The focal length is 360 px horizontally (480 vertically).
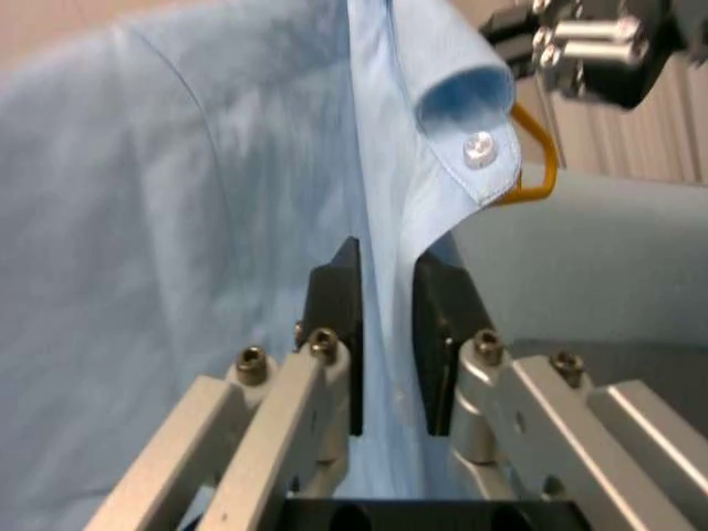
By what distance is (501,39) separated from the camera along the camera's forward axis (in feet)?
0.86

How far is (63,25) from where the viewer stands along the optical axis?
1.870ft

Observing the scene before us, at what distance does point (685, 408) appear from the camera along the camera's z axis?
568 mm

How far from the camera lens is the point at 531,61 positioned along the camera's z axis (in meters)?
0.24
